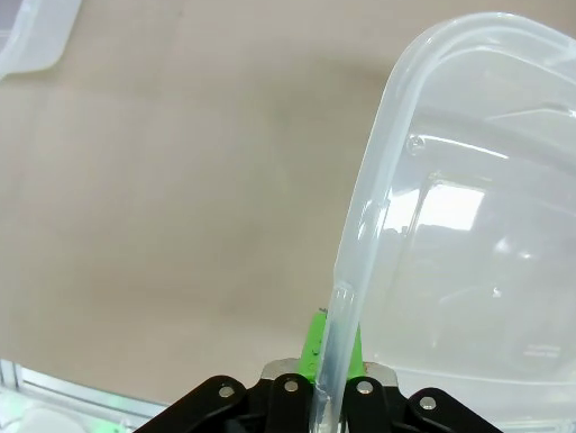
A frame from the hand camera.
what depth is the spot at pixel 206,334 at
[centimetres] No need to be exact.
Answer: ~34 cm
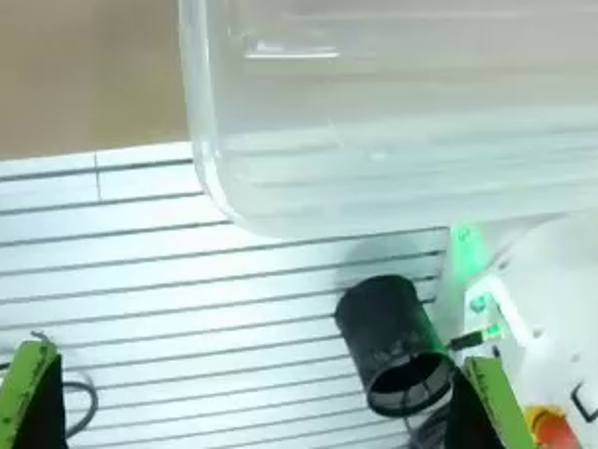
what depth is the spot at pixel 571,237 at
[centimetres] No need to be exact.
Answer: ~64 cm
